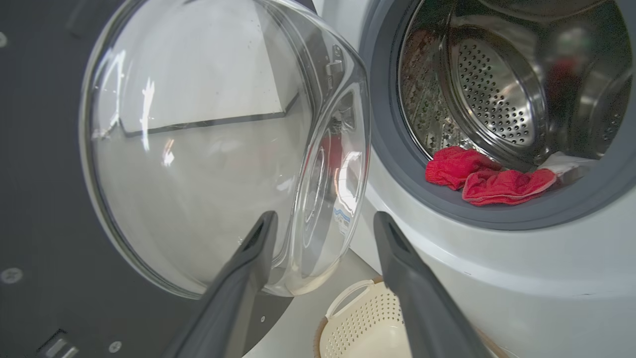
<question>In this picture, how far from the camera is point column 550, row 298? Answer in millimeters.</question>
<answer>about 257 mm</answer>
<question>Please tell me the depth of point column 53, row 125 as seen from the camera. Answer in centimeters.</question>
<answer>about 12 cm</answer>
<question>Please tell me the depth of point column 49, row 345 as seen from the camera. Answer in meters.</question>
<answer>about 0.12 m</answer>
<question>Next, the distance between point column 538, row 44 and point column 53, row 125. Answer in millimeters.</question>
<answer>about 684 mm</answer>
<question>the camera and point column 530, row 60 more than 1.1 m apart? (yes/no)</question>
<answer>no</answer>
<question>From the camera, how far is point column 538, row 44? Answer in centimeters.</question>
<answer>about 44 cm</answer>
